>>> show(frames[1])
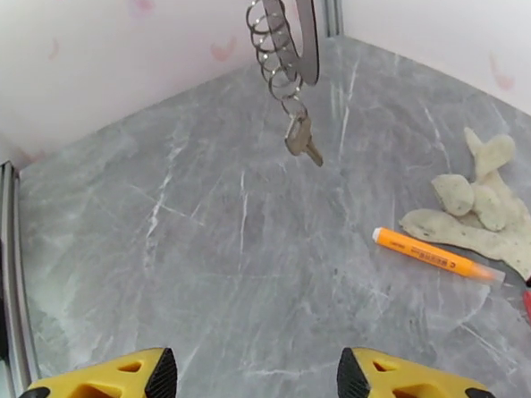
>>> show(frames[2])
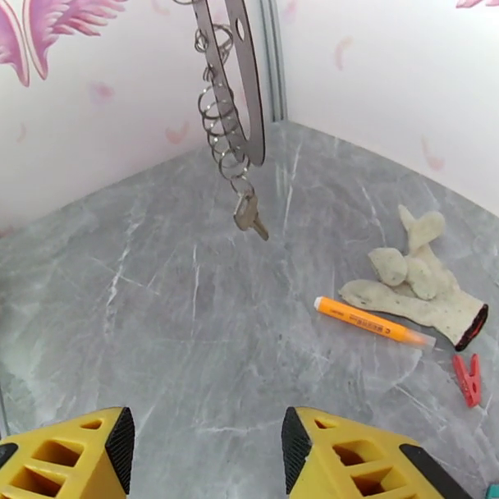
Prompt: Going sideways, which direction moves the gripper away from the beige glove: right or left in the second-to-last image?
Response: left

